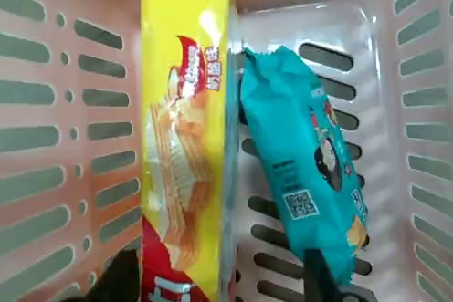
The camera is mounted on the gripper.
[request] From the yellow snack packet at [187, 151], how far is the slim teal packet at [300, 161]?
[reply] 6.6 cm
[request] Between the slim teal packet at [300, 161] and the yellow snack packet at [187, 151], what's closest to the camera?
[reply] the yellow snack packet
